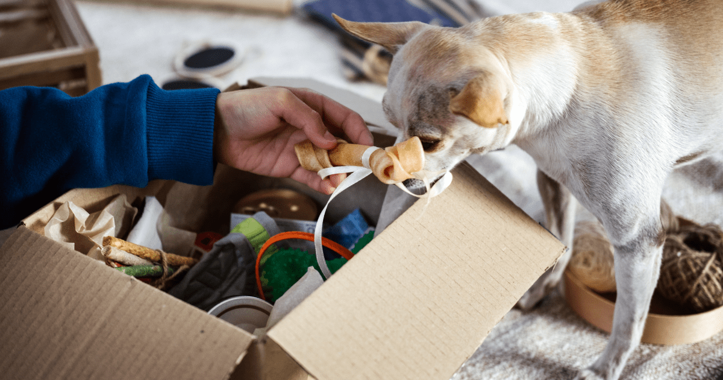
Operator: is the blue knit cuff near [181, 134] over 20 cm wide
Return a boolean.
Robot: False
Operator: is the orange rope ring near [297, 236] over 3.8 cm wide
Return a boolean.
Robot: True
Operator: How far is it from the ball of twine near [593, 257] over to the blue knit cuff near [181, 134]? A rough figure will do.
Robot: Approximately 49 cm
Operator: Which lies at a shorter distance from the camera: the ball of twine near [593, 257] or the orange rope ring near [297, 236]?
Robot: The orange rope ring
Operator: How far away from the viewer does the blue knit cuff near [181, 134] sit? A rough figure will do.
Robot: Approximately 53 cm
